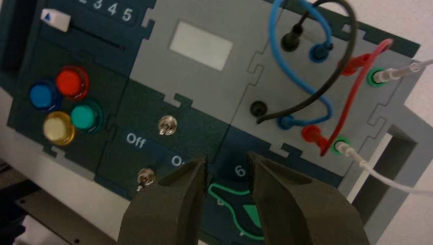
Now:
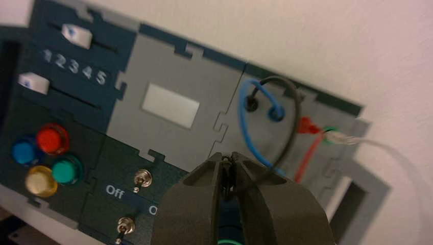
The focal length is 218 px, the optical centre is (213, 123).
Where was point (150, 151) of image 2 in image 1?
[176, 95]
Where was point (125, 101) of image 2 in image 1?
[151, 40]
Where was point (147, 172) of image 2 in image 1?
[172, 119]
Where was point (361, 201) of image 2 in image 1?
[411, 151]
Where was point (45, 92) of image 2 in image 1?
[65, 28]
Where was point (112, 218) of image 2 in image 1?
[131, 169]
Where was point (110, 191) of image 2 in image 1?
[131, 140]
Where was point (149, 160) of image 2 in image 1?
[175, 106]
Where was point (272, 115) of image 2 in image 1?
[315, 53]
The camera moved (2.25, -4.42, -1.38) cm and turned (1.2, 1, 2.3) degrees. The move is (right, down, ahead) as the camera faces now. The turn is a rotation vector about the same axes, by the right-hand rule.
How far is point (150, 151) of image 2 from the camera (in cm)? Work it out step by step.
Same point in image 1: (176, 95)
Lens distortion: small
Corrected for the turn = (176, 95) rotated by (-1.2, -1, -2.3) degrees = (171, 101)
Disparity in y = 101 − 151 = -50 px
Pixels from centre = 101 − 123 = -22 px
Depth = (focal length × move down − pixels from centre × move ahead) ÷ disparity = (218 × (-4.42) − (-22) × (-1.38)) ÷ (-50) = (-963.56 − 30.36) ÷ (-50) = -993.92 ÷ (-50) = 19.9 cm
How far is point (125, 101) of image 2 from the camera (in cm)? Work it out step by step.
Same point in image 1: (151, 40)
Lens distortion: small
Corrected for the turn = (151, 40) rotated by (-1.2, -1, -2.3) degrees = (144, 47)
Disparity in y = 47 − 101 = -54 px
Pixels from centre = 47 − 123 = -76 px
Depth = (focal length × move down − pixels from centre × move ahead) ÷ disparity = (218 × (-4.42) − (-76) × (-1.38)) ÷ (-54) = (-963.56 − 104.88) ÷ (-54) = -1068.44 ÷ (-54) = 19.8 cm
